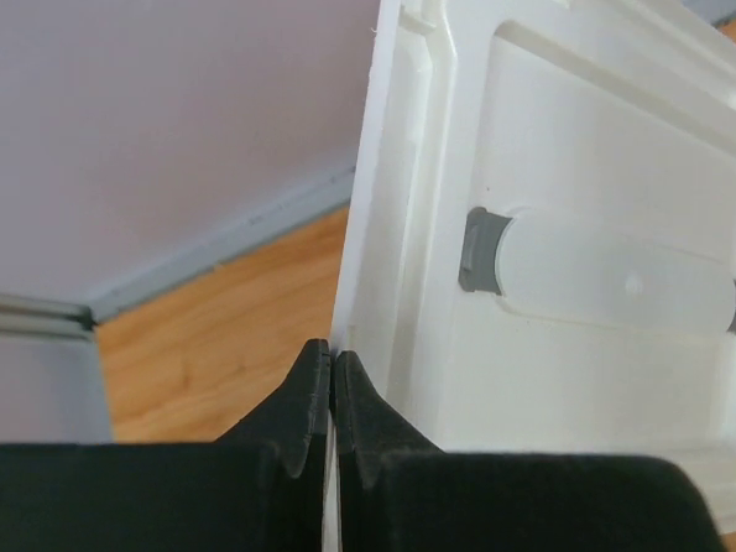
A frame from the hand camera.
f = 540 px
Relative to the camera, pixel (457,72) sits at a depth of 157 mm.
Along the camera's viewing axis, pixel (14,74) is 261 mm out.
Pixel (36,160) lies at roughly 322 mm from the camera.
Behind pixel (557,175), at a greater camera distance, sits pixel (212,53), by 105 mm.
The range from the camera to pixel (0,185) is 331 mm.
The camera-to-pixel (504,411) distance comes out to 176 mm.
